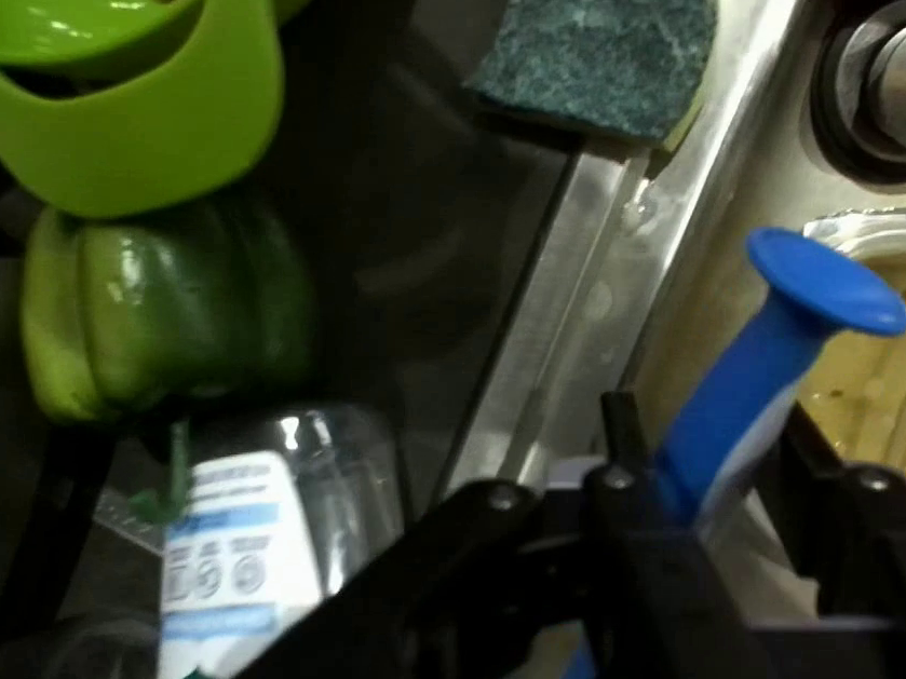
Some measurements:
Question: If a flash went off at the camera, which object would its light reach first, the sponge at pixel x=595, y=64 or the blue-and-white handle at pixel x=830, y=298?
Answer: the blue-and-white handle

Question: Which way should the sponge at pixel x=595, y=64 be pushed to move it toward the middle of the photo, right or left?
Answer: left

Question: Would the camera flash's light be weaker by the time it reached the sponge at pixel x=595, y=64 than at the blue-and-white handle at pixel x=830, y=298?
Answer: yes

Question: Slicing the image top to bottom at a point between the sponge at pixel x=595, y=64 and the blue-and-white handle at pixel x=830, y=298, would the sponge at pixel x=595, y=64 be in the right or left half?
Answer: left

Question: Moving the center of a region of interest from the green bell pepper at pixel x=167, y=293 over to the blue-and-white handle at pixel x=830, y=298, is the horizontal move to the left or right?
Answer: right

